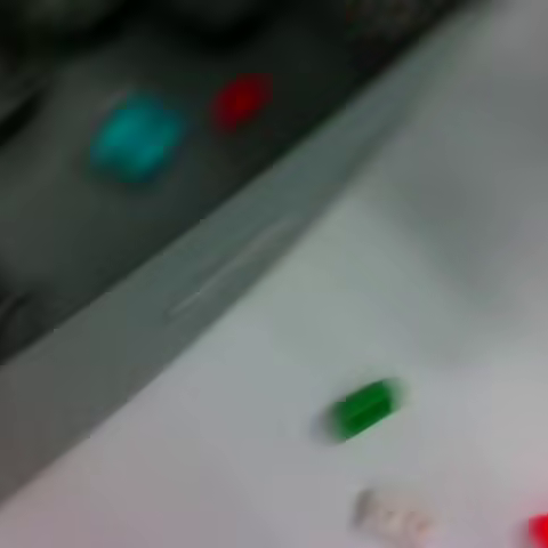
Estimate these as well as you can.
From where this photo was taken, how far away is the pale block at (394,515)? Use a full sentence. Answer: Measured from the camera, the pale block at (394,515) is 31.3 cm away.
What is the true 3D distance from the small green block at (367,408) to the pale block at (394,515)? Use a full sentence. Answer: The real-world distance between the small green block at (367,408) and the pale block at (394,515) is approximately 4.8 cm.
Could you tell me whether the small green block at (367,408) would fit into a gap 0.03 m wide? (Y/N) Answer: Y.
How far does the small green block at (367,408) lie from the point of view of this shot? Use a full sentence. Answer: Along the camera's viewing axis, the small green block at (367,408) is 31.9 cm out.
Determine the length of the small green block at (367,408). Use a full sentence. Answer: The maximum extent of the small green block at (367,408) is roughly 3.6 cm.
